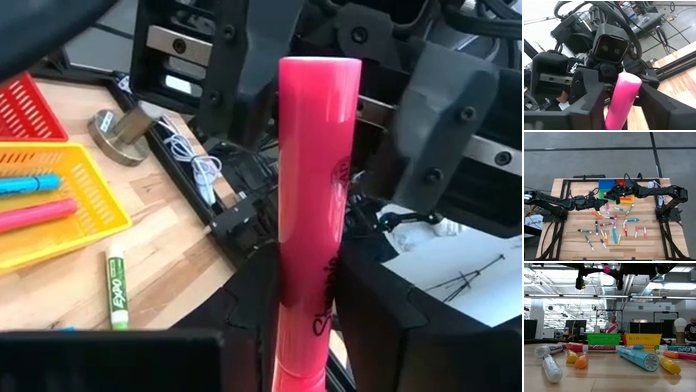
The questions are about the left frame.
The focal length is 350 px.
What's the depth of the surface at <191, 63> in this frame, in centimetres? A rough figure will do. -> 16
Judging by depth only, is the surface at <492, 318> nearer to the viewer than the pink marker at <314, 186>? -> No
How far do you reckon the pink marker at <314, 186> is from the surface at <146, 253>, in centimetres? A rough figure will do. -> 43
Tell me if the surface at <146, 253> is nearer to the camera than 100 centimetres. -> Yes
